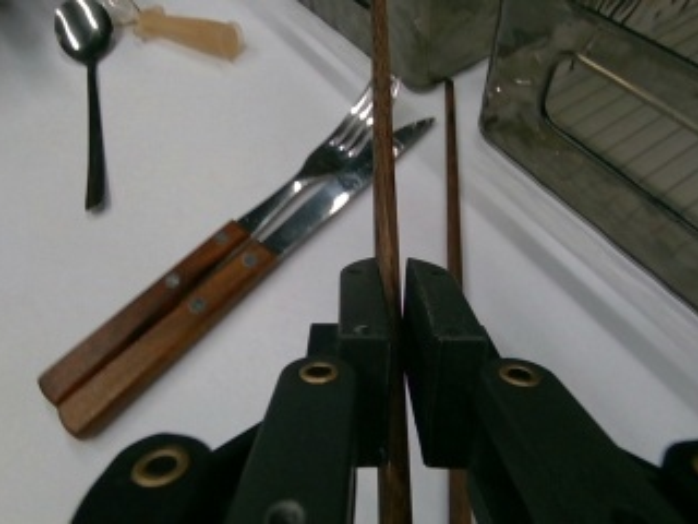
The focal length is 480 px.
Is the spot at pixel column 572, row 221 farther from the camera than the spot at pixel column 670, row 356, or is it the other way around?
The spot at pixel column 572, row 221

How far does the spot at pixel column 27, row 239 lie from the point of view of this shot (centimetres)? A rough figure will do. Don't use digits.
Twenty-three centimetres

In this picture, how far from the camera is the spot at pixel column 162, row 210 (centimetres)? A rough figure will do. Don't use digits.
Twenty-three centimetres

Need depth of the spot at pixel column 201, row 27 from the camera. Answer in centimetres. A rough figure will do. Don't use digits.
Twenty-eight centimetres

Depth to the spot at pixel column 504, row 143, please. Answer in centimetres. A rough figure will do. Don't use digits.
Twenty-one centimetres

